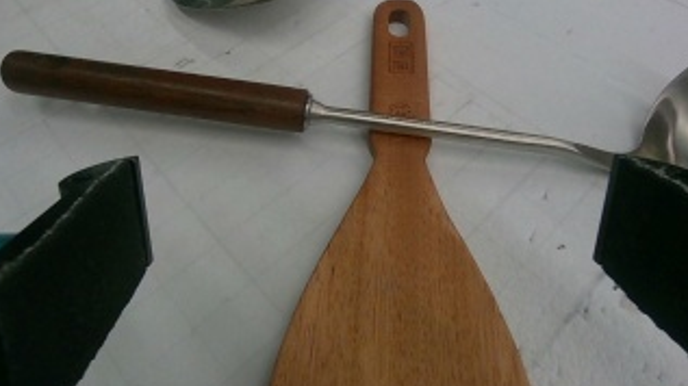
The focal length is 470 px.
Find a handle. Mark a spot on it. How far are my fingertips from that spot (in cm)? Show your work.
Where the fingertips would meet: pixel (358, 180), depth: about 11.2 cm
Handle: pixel (213, 98), depth: about 18.0 cm
Ahead = object depth - fingertip depth = 18.0 - 11.2 = 6.8 cm
Right of the fingertips: about -5.0 cm
Down from the fingertips: about -2.7 cm
Total distance = sqrt(ahead^2 + right^2 + down^2) = sqrt(6.8^2 + (-5.0)^2 + (-2.7)^2) = 8.9 cm
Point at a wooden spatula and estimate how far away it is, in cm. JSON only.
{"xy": [400, 345], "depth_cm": 13.9}
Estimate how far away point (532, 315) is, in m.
0.151
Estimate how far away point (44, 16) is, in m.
0.242
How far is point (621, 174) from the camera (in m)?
0.086
